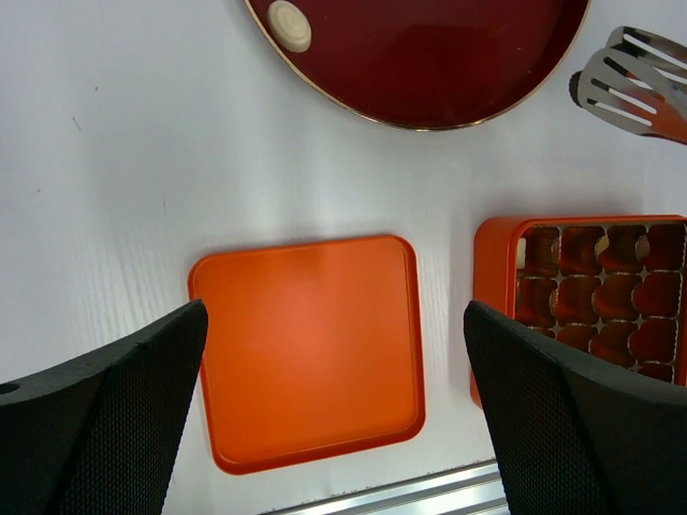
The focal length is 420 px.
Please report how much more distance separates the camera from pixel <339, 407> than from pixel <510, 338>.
approx. 25.6 cm
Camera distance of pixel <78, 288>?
approx. 31.1 cm
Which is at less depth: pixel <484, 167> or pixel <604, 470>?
pixel <604, 470>
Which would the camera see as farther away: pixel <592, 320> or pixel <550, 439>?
pixel <592, 320>
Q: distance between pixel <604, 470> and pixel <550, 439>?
approx. 1.9 cm
